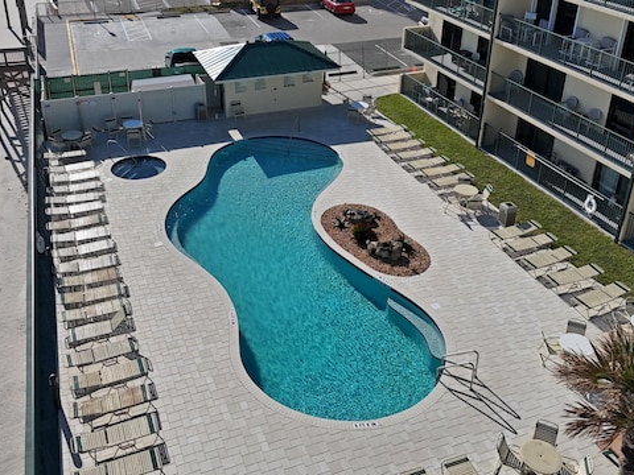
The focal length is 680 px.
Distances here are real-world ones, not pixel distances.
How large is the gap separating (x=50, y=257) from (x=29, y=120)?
35.2ft

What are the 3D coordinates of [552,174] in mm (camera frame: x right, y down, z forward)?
(9485, -2528, 27766)

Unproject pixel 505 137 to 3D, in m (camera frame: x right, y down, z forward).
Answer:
(8.29, -4.40, 30.33)

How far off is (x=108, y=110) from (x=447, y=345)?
67.1 ft

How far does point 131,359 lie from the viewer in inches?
736

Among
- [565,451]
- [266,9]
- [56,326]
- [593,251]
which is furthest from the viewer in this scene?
[266,9]

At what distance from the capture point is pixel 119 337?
1956 cm

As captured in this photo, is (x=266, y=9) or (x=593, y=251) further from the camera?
(x=266, y=9)

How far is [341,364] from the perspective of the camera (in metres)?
19.5

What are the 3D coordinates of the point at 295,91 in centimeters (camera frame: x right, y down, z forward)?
(-111, -738, 3436)

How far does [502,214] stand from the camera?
25.5 m

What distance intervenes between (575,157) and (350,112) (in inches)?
438

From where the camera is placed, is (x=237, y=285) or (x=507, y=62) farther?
(x=507, y=62)

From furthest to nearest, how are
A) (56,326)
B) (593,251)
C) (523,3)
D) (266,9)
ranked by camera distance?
(266,9), (523,3), (593,251), (56,326)

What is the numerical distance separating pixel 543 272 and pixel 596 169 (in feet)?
20.6

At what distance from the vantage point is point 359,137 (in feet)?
106

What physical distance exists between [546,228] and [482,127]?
7.19 meters

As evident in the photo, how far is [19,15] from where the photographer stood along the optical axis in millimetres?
50565

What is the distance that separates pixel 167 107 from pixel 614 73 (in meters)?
19.9

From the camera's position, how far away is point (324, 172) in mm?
29879

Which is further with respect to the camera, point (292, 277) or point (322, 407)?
point (292, 277)

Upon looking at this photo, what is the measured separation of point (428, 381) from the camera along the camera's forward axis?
750 inches

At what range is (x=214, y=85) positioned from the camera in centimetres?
3398
